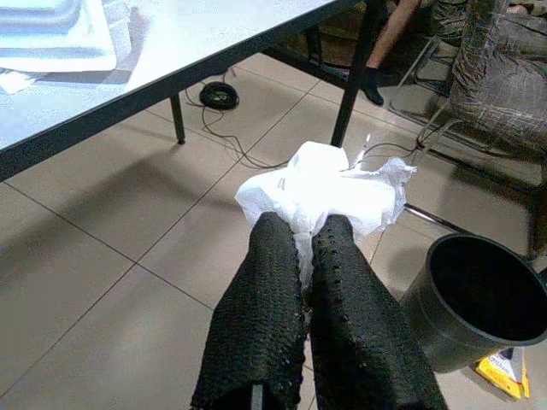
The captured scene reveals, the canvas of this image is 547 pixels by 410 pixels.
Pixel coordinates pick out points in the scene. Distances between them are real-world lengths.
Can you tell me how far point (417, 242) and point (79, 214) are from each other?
3.255 ft

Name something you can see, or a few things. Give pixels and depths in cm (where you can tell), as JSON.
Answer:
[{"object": "black bin", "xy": [479, 299]}, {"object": "yellow packet", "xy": [502, 374], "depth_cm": 77.3}]

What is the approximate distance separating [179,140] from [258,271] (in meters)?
1.208

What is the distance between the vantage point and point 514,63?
1002mm

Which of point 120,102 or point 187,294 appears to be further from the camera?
point 187,294

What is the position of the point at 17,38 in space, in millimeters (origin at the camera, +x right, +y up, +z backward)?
(-158, 102, -212)

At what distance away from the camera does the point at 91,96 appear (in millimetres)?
204

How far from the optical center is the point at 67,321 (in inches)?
30.74

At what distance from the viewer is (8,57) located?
21.9 cm

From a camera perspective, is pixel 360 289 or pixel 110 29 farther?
pixel 110 29

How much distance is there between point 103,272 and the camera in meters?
0.863

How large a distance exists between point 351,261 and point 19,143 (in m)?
0.181

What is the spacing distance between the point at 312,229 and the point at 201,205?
0.979m

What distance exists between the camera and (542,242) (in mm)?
1002

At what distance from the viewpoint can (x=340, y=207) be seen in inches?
3.47

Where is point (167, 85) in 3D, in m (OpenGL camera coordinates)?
(-0.071, 0.080, -0.233)

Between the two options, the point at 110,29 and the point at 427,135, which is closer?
the point at 110,29

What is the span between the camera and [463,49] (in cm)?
82.6
